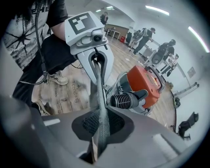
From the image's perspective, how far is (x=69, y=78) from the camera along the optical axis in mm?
507

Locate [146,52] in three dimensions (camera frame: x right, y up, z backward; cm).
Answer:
(276.5, 201.3, -248.4)

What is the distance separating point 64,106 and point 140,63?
236.8 centimetres

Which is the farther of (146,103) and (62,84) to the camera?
(62,84)

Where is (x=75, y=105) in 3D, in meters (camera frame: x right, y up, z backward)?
(-0.277, -0.211, -0.391)

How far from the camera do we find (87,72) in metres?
0.126

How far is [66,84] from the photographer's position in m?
0.458

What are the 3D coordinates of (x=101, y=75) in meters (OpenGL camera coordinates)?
(-0.012, 0.021, -0.147)

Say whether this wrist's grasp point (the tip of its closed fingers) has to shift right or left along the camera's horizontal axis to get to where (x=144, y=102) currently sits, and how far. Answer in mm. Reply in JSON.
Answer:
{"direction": "right", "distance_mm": 170}

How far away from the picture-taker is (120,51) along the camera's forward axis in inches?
62.08

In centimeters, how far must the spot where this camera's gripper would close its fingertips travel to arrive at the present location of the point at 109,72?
9.3

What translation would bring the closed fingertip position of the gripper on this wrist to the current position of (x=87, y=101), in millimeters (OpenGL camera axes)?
(-166, -136, -337)

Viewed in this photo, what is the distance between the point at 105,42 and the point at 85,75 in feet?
1.755

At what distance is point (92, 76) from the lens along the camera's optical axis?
0.129m

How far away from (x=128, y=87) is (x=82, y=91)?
43.5cm

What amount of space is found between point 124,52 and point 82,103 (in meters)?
2.083

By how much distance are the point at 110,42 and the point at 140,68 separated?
2624 mm

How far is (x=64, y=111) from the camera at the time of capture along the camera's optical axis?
12.96 inches

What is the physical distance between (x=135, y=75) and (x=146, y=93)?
9.8cm

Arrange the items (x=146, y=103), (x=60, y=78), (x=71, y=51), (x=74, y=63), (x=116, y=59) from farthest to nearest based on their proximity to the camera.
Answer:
(x=116, y=59) > (x=74, y=63) > (x=60, y=78) > (x=146, y=103) > (x=71, y=51)

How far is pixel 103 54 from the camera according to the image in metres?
0.131

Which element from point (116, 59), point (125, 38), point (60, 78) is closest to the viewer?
point (60, 78)

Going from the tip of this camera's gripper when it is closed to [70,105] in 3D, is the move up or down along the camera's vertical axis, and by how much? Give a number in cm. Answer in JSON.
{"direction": "down", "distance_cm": 16.0}

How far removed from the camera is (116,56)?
1.195 m

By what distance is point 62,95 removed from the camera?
15.36 inches

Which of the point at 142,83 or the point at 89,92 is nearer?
the point at 142,83
